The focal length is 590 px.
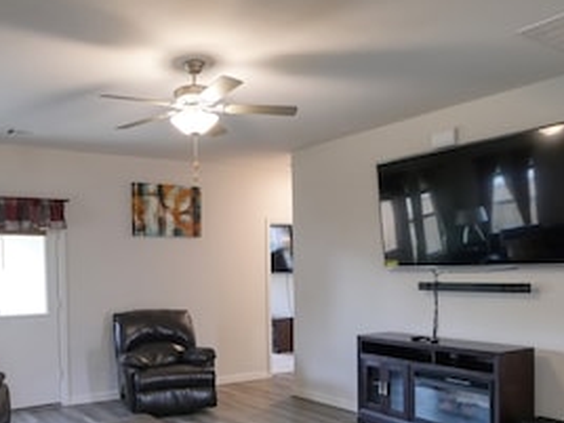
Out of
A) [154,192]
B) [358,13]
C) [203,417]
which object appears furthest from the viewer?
[154,192]

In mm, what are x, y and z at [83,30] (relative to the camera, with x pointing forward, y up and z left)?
(3054, 906, 1031)

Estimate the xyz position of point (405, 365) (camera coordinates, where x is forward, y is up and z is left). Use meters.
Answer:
(4.57, -1.19, -0.91)

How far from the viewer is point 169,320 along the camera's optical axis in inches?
236

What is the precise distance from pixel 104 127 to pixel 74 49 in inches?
70.7

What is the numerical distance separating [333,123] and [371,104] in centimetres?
59

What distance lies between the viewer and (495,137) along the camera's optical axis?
4.56m

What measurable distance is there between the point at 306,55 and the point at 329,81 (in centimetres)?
51

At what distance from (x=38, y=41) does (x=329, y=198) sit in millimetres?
3393

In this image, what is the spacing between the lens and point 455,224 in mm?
4689

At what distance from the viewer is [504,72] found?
4185mm

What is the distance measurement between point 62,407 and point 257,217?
126 inches

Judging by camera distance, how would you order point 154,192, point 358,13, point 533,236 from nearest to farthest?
point 358,13, point 533,236, point 154,192

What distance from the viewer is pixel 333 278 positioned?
5.83m

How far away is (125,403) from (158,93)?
309 centimetres

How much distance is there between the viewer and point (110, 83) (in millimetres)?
3888

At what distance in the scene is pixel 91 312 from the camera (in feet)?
19.3

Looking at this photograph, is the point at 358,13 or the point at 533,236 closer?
the point at 358,13

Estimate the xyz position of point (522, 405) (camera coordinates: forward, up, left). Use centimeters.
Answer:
(411, -133, -159)

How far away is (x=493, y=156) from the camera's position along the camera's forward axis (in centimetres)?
446

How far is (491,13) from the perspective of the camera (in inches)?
127

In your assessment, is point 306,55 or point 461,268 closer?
point 306,55

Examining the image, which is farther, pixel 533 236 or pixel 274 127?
pixel 274 127
